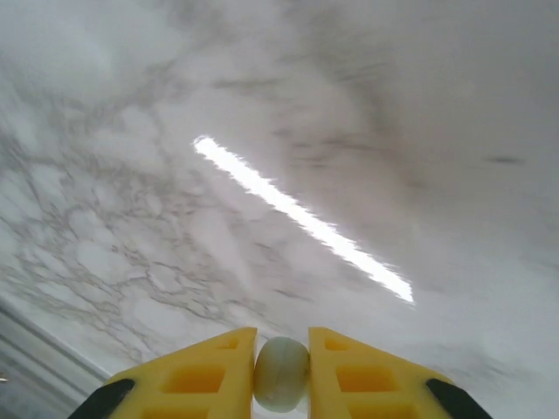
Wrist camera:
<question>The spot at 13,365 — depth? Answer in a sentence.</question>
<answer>The spot at 13,365 sits 0.25 metres from the camera.</answer>
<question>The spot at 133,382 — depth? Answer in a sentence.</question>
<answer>The spot at 133,382 sits 0.06 metres from the camera.</answer>
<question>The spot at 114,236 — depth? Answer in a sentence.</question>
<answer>The spot at 114,236 sits 0.17 metres from the camera.</answer>
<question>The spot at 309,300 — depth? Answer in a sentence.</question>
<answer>The spot at 309,300 sits 0.15 metres from the camera.</answer>
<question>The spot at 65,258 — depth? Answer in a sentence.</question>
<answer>The spot at 65,258 sits 0.18 metres from the camera.</answer>
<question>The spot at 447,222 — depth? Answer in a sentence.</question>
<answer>The spot at 447,222 sits 0.12 metres from the camera.</answer>
